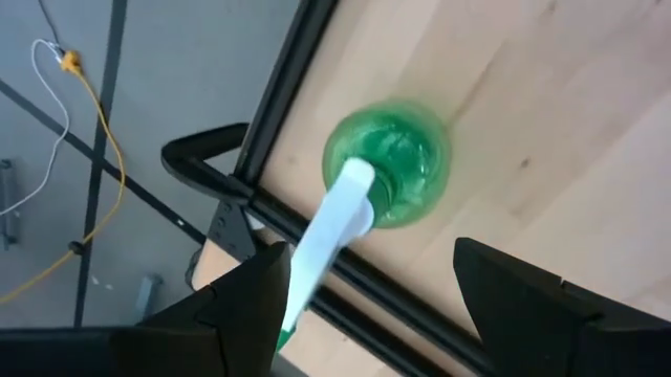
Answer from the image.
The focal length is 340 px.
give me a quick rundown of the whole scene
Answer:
A green see-through spray bottle with a white top stands on a pale wooden surface, near a black metal frame along the edge. Two dark gripper fingers reach in from the bottom of the view. Beyond the edge is a grey floor with black lines and yellow and white cables.
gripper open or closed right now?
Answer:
Open, fingers apart
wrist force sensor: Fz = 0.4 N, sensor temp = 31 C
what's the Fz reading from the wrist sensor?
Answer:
Fz reads 0.4 N.
How far is the bottle near (393, 167) from me, looking through this camera?
Answer:
Somewhere near 0.7 ft.
Checking: how far is pixel (514, 126) from the bottle near (393, 167)?
Answer:
Estimated: 0.3 ft.
In terms of depth, which comes first from the camera: pixel (514, 126) or pixel (34, 302)?
Answer:
Closer: pixel (514, 126)
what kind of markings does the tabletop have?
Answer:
It has light wood grain with a few small dark knots or specks.
